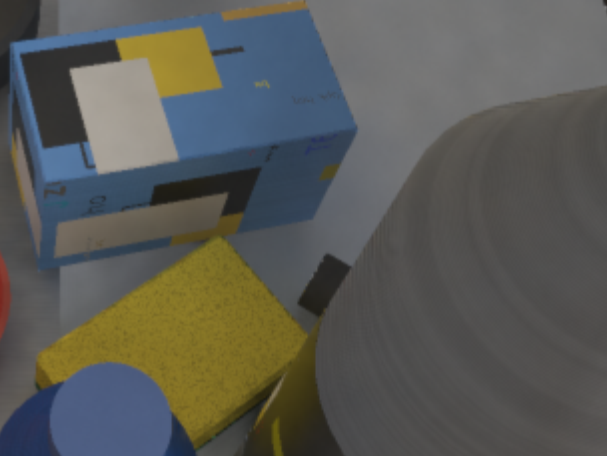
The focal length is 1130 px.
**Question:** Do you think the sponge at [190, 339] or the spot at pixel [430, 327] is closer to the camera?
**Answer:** The spot at pixel [430, 327] is nearer.

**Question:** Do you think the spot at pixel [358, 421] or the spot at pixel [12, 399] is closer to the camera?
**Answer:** The spot at pixel [358, 421] is nearer.

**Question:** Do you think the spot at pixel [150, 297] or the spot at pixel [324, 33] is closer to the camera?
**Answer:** The spot at pixel [150, 297] is nearer.

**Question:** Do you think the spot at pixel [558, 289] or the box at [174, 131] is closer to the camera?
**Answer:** The spot at pixel [558, 289] is nearer.

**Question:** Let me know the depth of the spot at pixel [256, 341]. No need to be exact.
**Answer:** The spot at pixel [256, 341] sits about 46 centimetres away.

